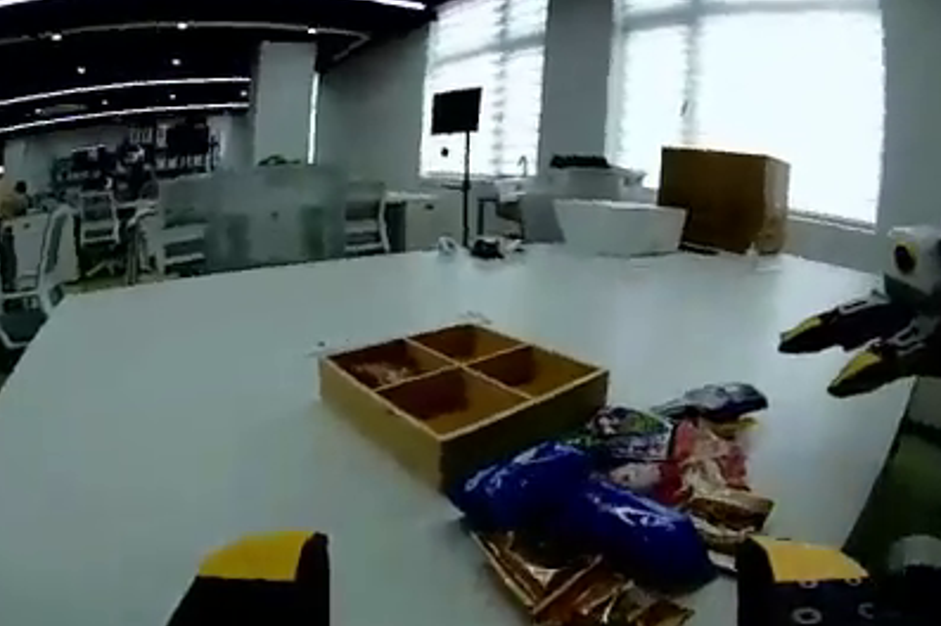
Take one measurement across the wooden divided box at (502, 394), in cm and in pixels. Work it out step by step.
True size ~ 23.4 cm
Edge pixels: (358, 429), (602, 370)
Apparent size = sqrt((602 - 358)**2 + (429 - 370)**2) = 251 px
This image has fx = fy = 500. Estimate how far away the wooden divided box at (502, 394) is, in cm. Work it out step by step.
Distance from the camera = focal length * true size / apparent size = 500 * 23.4 / 251 = 46.6 cm
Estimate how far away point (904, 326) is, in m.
0.346
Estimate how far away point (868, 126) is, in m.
1.848
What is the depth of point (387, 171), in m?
5.093
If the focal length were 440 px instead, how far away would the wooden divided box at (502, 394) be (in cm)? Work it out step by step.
Distance from the camera = focal length * true size / apparent size = 440 * 23.4 / 251 = 41.0 cm
